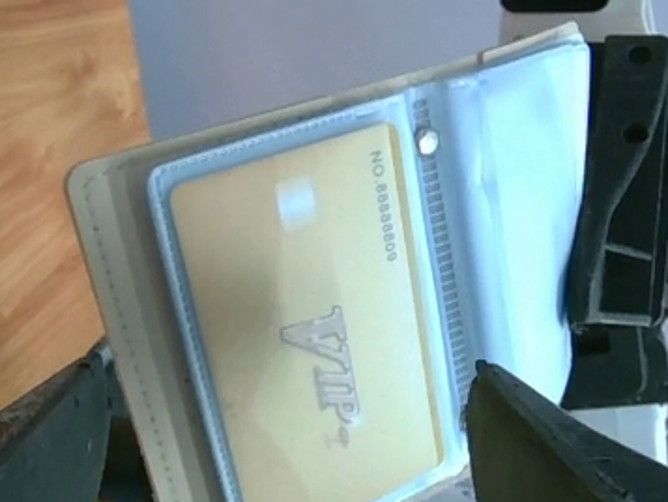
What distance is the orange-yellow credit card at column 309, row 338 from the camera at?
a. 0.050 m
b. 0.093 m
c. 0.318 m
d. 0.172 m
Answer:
d
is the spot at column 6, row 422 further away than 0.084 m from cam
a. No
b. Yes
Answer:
b
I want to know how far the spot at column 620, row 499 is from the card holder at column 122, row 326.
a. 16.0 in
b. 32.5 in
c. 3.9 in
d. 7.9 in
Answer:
c
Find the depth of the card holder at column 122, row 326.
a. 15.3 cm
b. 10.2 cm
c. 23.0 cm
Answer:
a
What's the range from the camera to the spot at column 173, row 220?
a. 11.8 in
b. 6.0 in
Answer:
b
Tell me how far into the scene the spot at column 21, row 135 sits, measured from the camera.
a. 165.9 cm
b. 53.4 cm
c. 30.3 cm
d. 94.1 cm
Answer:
b
